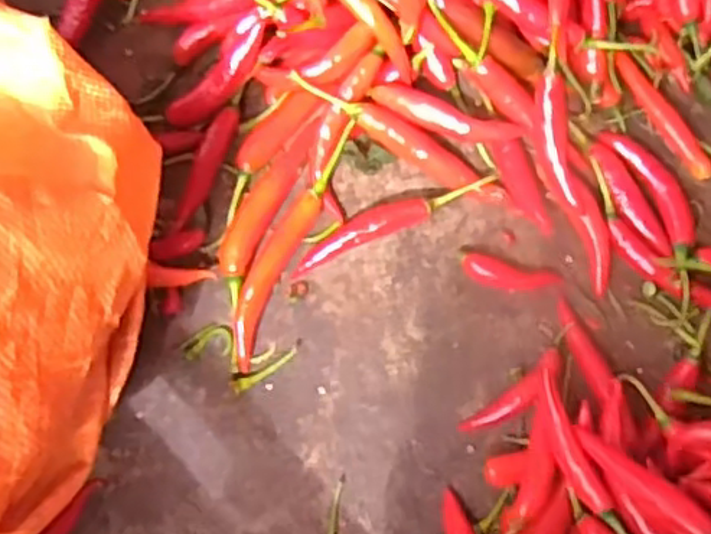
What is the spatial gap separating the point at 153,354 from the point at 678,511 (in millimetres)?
328

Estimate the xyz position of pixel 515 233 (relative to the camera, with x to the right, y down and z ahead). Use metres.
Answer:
(0.106, -0.022, 0.566)

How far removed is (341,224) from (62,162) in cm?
20.0

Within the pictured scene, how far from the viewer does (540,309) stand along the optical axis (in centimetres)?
55.2

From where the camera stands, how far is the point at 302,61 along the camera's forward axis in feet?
1.900

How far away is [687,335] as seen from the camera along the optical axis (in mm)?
540

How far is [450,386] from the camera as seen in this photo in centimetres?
55.4

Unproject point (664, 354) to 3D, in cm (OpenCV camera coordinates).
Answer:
(19.7, 5.6, 54.5)

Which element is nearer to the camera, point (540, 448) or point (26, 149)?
point (26, 149)

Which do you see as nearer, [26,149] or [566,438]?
[26,149]

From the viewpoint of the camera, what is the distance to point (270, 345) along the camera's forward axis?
21.98 inches

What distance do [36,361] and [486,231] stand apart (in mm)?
298

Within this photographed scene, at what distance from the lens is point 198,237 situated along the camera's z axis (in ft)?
1.857

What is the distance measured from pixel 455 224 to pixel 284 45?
16.7 centimetres

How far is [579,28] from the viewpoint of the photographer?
52.5cm

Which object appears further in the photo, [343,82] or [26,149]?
[343,82]

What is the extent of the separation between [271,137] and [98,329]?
20.1cm

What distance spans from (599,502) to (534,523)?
0.129 feet

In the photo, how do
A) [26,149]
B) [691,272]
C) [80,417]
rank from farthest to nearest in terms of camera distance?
[691,272]
[80,417]
[26,149]

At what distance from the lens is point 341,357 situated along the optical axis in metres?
0.558

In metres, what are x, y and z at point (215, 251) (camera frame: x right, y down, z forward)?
(-0.091, -0.010, 0.568)

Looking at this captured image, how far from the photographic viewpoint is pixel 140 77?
601mm

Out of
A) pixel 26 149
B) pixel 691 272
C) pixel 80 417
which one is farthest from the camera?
pixel 691 272
